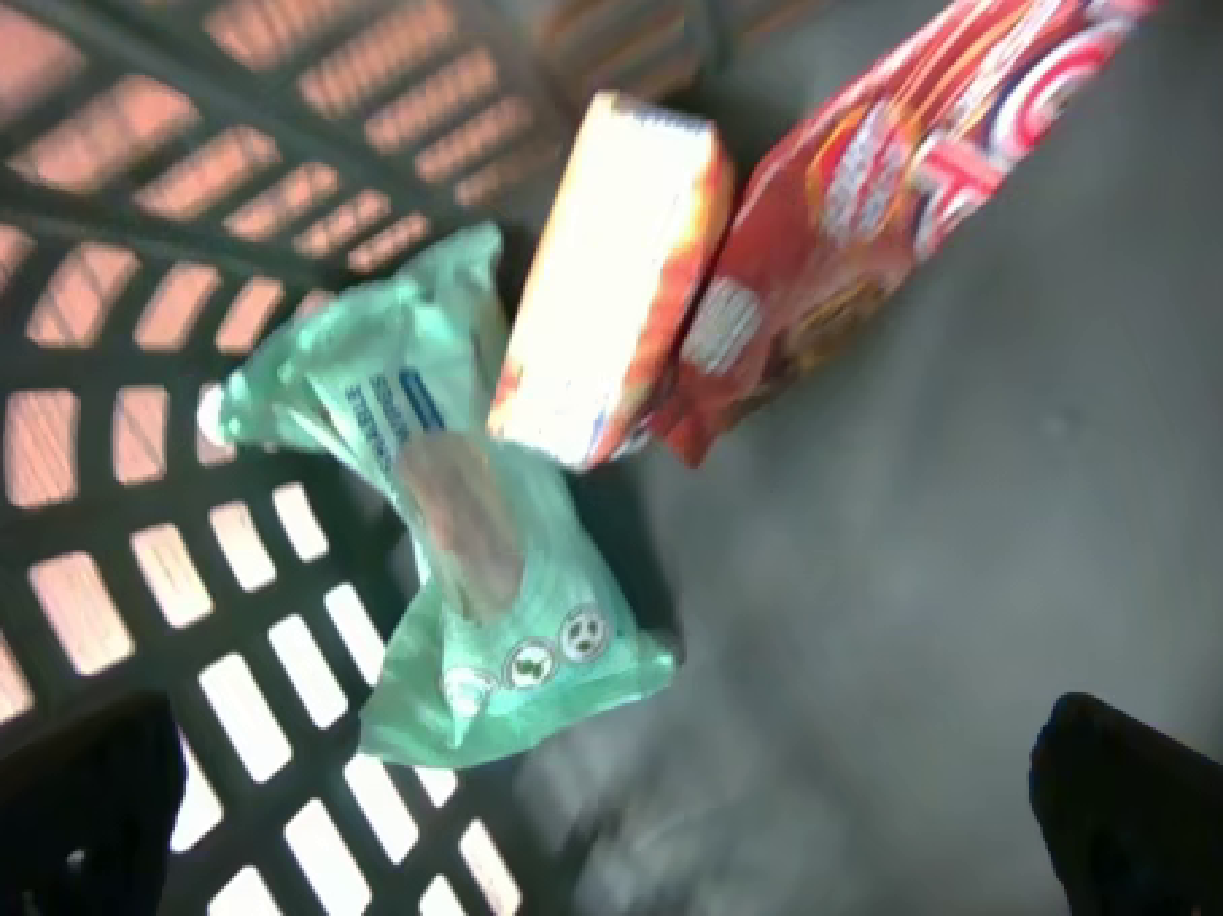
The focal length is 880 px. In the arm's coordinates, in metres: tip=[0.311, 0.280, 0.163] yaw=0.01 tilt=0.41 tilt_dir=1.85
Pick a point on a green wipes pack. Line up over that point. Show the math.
Green wipes pack: pixel (523, 656)
Spot straight below the gripper: (660, 524)
Gap right in the image ≈ -0.029 m
Gap up in the image ≈ -0.026 m
Image right, in the arm's axes = (cos(yaw), sin(yaw)) = (cos(0.01), sin(0.01)) = (1.000, 0.010)
Image up, in the arm's axes = (-sin(yaw), cos(yaw)) = (-0.010, 1.000)
Move = gap right × image right + gap up × image up = -0.029 × (1.000, 0.010) + (-0.026) × (-0.010, 1.000) = (-0.029, -0.026) m
New position = tip + move = (0.311, 0.280) + (-0.029, -0.026) = (0.282, 0.254) m
Distance to move = √((-0.029)² + (-0.026)²) = 0.039 m
Lined up before moving (within 0.02 m)? 0.039 ≥ 0.02, so no
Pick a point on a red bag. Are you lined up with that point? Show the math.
Red bag: pixel (887, 165)
Spot straight below the gripper: (660, 524)
Gap right in the image ≈ 0.049 m
Gap up in the image ≈ 0.086 m
Image right, in the arm's axes = (cos(yaw), sin(yaw)) = (cos(0.01), sin(0.01)) = (1.000, 0.010)
Image up, in the arm's axes = (-sin(yaw), cos(yaw)) = (-0.010, 1.000)
Move = gap right × image right + gap up × image up = 0.049 × (1.000, 0.010) + 0.086 × (-0.010, 1.000) = (0.048, 0.086) m
New position = tip + move = (0.311, 0.280) + (0.048, 0.086) = (0.359, 0.366) m
Distance to move = √(0.048² + 0.086²) = 0.098 m
Lined up (within 0.02 m)? 0.098 ≥ 0.02, so no
